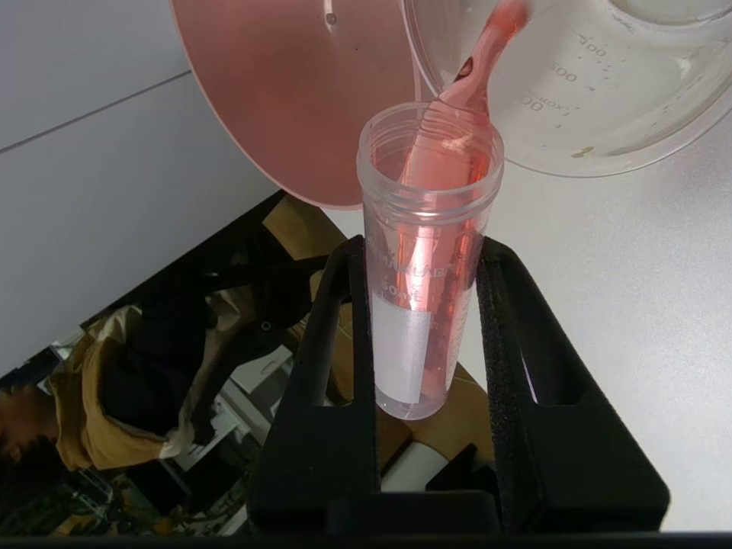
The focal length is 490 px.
Q1. At what distance from the camera does the spot at pixel column 695, row 38 appear in centimetres?
A1. 17.4

Q2. Camera-to-spot at pixel column 59, row 259 range in centimetres?
A2. 48.2

Q3. What is the distance between the camera and the spot at pixel column 45, row 335 in centimetres?
A3. 57.9

Q4. Give me the range from the camera to the spot at pixel column 137, row 146. I need it in centimetres.
A4. 43.7

Q5. hey which is further back, the spot at pixel column 311, row 40 or the spot at pixel column 50, row 306
A5. spot at pixel column 50, row 306

Q6. What's the camera's distance to the spot at pixel column 14, row 128 in centimetres?
A6. 32.2

